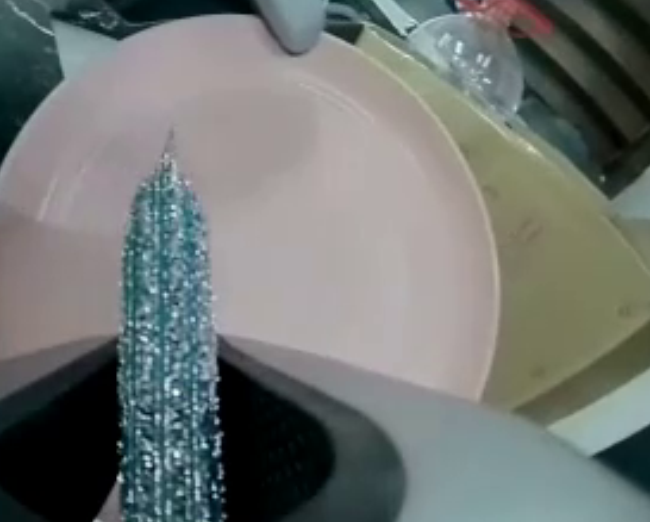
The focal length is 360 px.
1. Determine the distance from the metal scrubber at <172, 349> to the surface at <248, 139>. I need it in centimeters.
The distance is about 12.5 cm.
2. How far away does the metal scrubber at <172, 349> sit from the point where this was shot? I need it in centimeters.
About 8.4 cm from the camera.
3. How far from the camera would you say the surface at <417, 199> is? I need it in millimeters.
Roughly 219 mm from the viewpoint.
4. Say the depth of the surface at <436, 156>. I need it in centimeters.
Somewhere near 21.9 cm.
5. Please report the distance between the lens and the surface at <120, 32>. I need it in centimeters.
Looks like 36.5 cm.
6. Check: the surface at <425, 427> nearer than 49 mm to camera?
Nope
